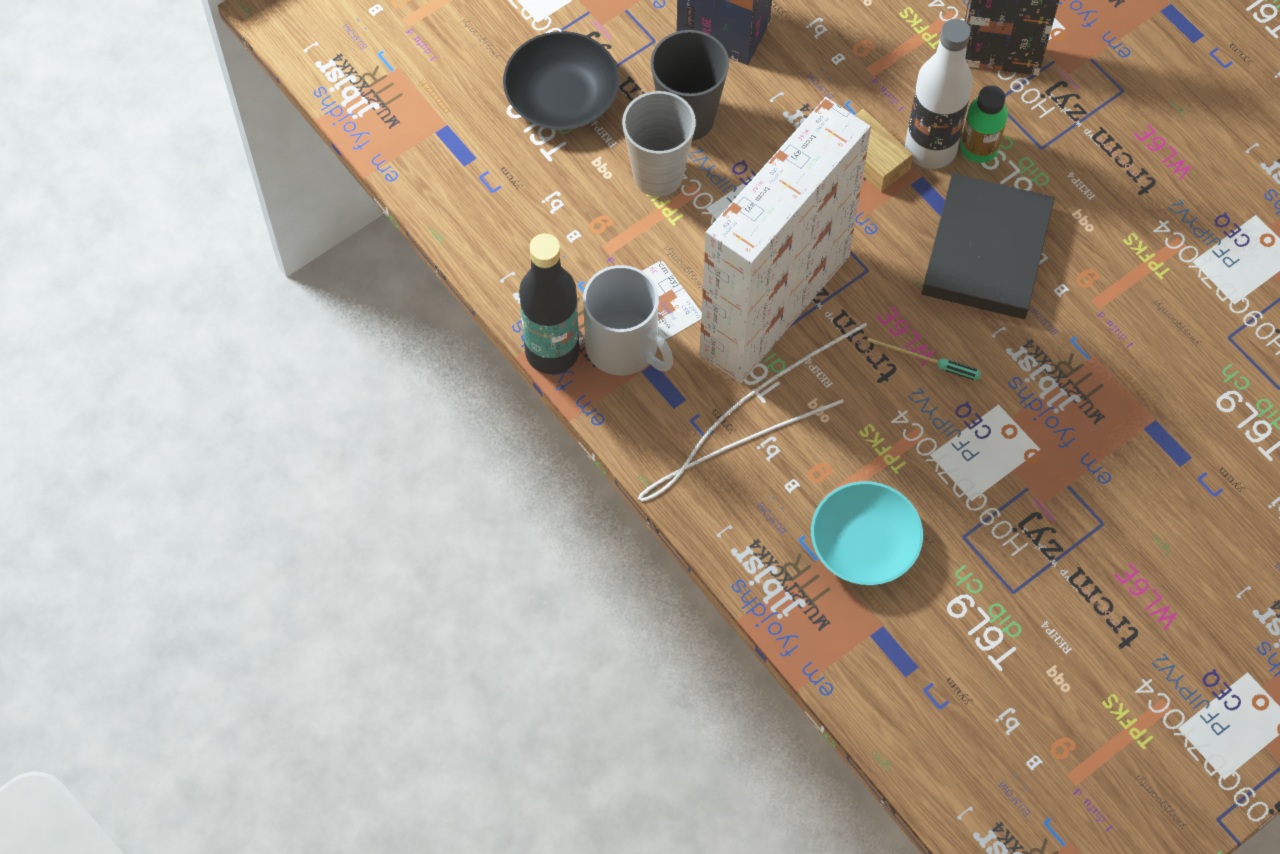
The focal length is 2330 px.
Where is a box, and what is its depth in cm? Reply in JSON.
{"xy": [782, 239], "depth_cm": 234.3}
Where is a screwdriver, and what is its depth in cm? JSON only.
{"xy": [941, 362], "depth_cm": 254.6}
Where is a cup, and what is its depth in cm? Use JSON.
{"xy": [692, 73], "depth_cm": 266.5}
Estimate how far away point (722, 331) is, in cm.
247.4
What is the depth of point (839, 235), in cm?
252.2
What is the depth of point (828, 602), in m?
2.441
